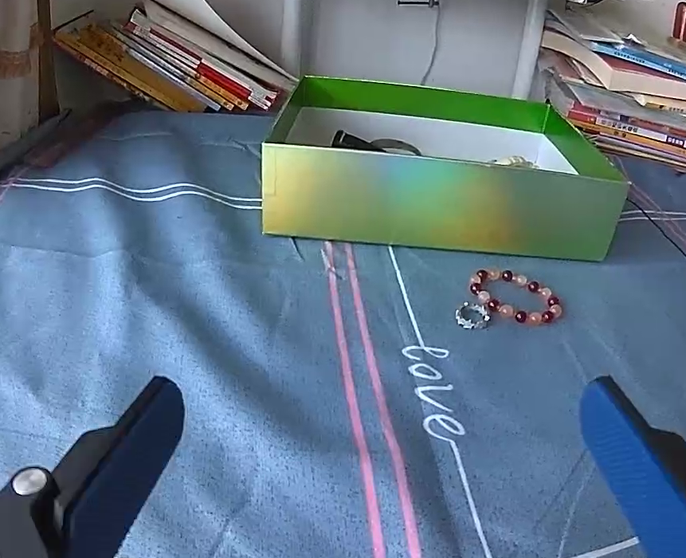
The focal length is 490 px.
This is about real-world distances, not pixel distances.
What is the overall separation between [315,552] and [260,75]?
1.741 ft

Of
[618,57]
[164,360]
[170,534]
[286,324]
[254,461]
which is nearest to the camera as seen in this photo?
[170,534]

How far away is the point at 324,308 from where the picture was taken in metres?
0.30

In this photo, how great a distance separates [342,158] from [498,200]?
11.4 cm

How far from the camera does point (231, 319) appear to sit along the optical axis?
0.29 m

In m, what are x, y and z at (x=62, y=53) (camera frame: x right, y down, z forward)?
(-0.356, -0.270, 0.490)

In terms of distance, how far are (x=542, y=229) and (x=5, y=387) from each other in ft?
1.23

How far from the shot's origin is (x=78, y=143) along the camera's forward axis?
1.587ft

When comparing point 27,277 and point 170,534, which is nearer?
point 170,534

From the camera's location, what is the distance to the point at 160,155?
45.6cm

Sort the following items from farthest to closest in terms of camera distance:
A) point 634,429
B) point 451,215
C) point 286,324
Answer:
point 451,215
point 286,324
point 634,429

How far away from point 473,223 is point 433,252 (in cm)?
3.7

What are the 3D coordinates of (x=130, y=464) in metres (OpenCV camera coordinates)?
(-0.042, 0.037, 0.085)

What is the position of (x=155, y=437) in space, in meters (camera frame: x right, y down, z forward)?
(-0.040, 0.034, 0.096)

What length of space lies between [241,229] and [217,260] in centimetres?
4.4

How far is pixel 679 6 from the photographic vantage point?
626 mm

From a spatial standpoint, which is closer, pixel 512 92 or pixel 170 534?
pixel 170 534

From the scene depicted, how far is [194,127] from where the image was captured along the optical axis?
52.0cm

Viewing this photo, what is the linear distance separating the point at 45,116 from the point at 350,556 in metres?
0.56

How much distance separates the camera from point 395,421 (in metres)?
0.24

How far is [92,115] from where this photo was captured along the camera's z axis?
553mm

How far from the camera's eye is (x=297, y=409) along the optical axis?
23.8cm

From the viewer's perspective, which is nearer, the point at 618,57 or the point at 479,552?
the point at 479,552
